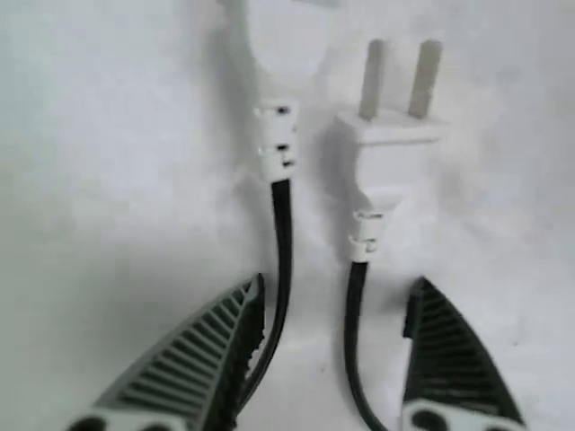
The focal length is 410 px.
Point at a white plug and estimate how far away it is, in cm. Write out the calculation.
Pixel: (386, 143)
Opposite edges: (341, 152), (430, 146)
Apparent span = √((430 − 341)² + (152 − 146)²) = 89 px
Physical span ≈ 1.9 cm
Depth = focal length × physical span / apparent span = 410 × 1.9 / 89 = 8.8 cm
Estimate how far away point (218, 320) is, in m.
0.10
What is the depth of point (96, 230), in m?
0.10
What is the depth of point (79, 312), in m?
0.11
